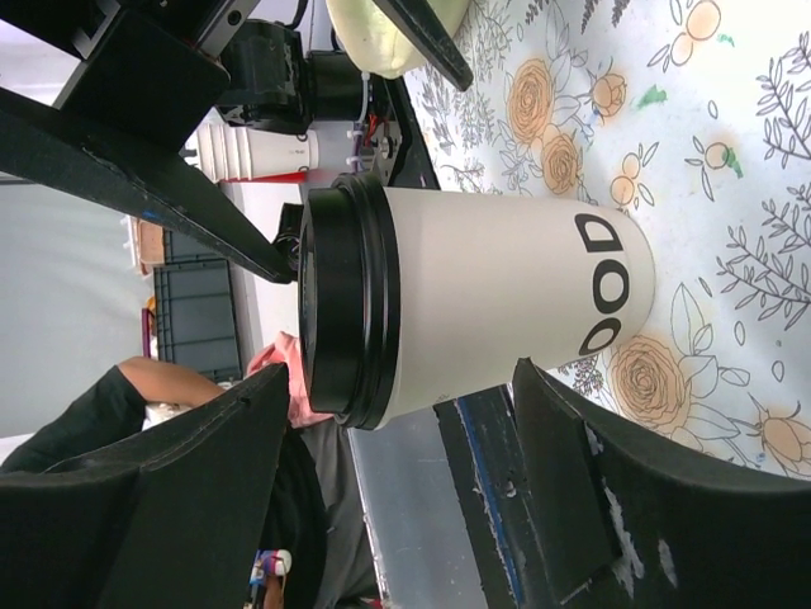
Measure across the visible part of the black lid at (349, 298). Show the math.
True size: about 8.0 cm
Opposite edges: (349, 175), (349, 425)
Size in the image = 425 - 175 = 250 px
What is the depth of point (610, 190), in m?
0.20
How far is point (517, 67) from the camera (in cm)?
25.5
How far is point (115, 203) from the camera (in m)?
0.16
